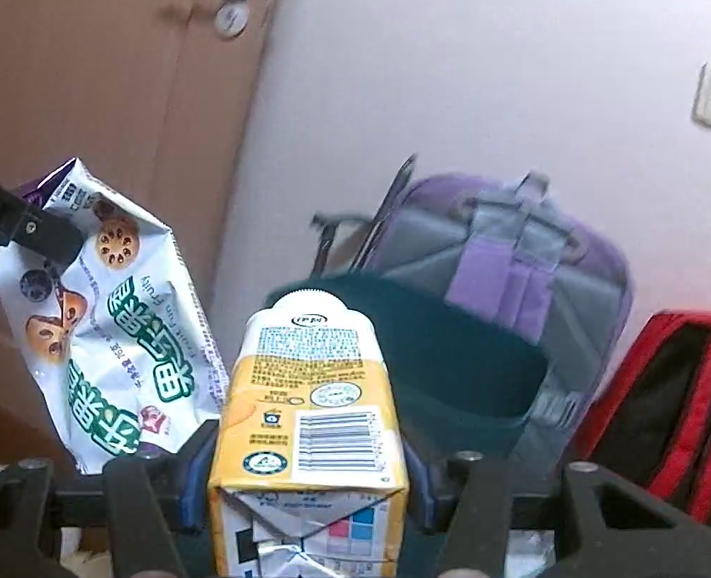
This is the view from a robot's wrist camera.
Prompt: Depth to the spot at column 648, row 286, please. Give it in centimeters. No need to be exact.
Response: 66 centimeters.

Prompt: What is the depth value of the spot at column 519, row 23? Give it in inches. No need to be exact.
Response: Somewhere near 26 inches.

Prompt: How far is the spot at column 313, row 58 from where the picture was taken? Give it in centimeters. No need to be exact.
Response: Somewhere near 79 centimeters.

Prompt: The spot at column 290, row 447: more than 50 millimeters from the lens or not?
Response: Yes.

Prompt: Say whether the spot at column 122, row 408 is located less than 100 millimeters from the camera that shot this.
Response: No.

